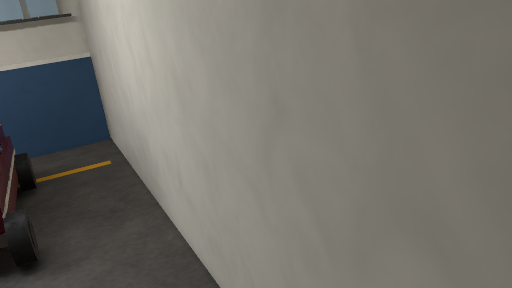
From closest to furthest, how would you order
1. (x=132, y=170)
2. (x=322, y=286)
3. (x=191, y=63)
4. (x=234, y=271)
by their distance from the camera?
(x=322, y=286) < (x=191, y=63) < (x=234, y=271) < (x=132, y=170)

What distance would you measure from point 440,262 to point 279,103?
0.75 metres

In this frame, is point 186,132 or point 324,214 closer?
point 324,214

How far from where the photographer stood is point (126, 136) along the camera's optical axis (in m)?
5.41

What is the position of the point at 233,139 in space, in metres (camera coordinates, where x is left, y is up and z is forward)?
(0.103, 0.021, 2.051)

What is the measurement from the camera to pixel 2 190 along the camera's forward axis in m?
3.76

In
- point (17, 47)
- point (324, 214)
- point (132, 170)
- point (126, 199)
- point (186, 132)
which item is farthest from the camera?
point (17, 47)

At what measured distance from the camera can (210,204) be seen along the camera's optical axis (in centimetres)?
269.4

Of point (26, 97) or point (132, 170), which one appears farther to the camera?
point (26, 97)

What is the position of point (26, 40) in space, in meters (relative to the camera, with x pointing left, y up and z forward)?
(3.284, 1.481, 6.414)

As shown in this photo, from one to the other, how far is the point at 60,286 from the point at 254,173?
2143 millimetres

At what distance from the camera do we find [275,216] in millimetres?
1828

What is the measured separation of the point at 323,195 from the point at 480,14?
779mm

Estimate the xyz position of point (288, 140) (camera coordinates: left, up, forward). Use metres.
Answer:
(-0.113, 0.012, 1.554)

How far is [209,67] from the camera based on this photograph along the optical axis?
210.3 centimetres

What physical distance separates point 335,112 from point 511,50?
0.55 metres

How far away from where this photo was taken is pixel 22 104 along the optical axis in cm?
641.2

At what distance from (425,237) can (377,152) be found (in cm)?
23.1

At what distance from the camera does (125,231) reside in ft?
12.97

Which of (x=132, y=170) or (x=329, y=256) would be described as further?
(x=132, y=170)

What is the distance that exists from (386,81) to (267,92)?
63.4 centimetres

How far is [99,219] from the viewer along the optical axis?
4262 mm

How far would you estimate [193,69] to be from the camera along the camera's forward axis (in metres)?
2.33
